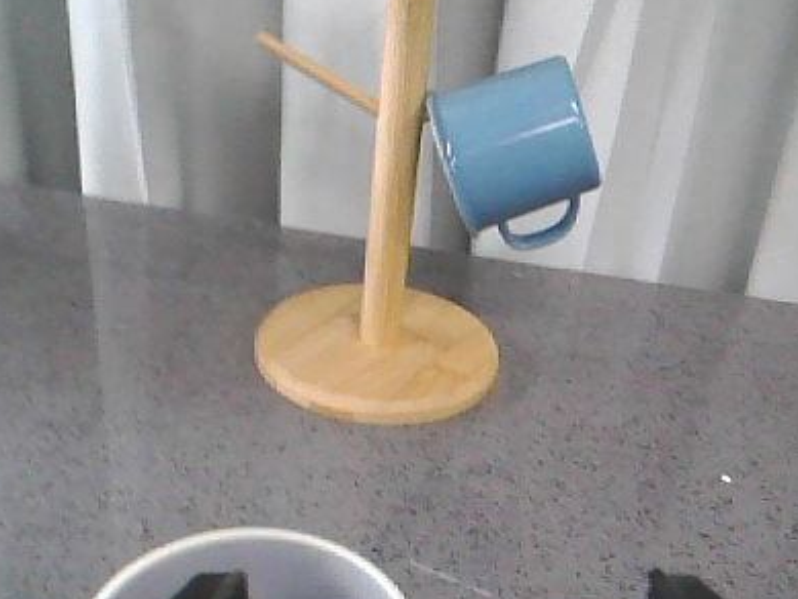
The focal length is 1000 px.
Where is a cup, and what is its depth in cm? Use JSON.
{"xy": [511, 134], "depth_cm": 44.9}
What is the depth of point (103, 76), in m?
0.639
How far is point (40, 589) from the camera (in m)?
0.381
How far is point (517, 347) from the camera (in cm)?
56.7
